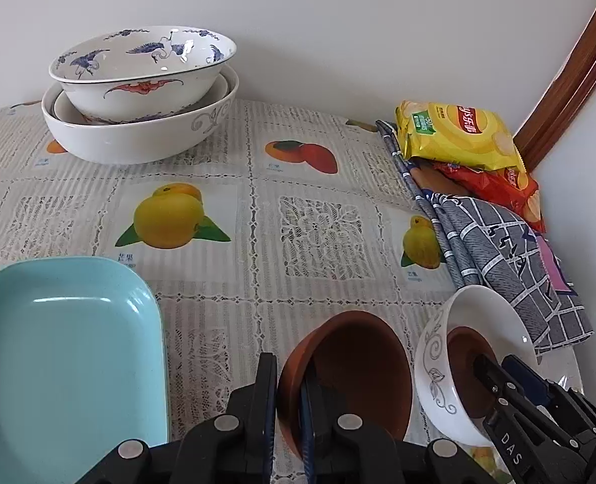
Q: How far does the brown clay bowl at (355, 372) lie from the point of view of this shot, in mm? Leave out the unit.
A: 130
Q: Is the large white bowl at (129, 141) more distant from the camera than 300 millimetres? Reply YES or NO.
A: NO
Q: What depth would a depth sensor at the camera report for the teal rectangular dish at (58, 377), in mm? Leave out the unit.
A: 129
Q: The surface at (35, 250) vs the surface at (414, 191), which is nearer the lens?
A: surface at (35, 250)
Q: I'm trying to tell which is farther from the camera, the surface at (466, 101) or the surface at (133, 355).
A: surface at (466, 101)
